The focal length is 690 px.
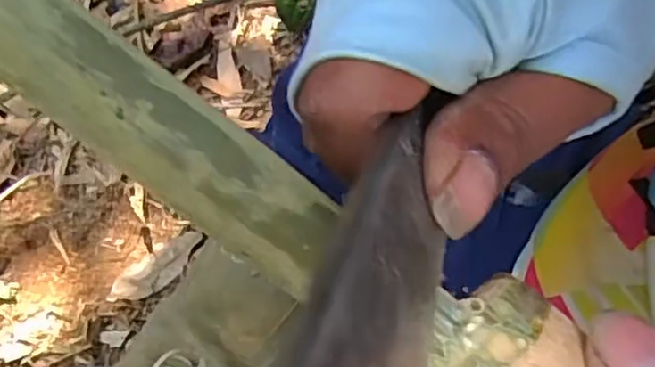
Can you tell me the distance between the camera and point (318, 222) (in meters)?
0.144

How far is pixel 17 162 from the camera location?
0.861 m

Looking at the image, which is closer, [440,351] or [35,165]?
[440,351]

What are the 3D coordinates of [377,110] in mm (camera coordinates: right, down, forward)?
(10, -15, 148)

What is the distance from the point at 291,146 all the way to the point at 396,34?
39.8 centimetres

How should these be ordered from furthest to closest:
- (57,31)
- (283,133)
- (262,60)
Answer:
1. (262,60)
2. (283,133)
3. (57,31)

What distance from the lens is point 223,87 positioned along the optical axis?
805mm

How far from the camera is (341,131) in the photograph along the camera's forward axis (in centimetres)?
15.1

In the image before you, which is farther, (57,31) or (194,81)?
(194,81)

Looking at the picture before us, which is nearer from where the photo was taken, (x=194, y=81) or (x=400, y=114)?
(x=400, y=114)

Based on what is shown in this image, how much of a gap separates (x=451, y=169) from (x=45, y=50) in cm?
8.7

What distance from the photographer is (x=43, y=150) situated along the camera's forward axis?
868mm

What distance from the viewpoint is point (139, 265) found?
0.697m

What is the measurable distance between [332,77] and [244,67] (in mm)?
685

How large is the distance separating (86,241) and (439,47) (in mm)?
679

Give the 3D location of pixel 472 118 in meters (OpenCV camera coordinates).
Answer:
(0.032, -0.014, 0.156)

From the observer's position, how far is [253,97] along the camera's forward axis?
2.610 ft

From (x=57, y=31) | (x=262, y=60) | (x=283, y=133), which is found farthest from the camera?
(x=262, y=60)

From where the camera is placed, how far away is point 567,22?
0.159 metres

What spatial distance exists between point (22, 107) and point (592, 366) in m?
0.899

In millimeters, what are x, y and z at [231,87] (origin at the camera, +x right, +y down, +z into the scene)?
(-114, -113, 805)

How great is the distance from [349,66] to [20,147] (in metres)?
0.831

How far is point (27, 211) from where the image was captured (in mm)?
812
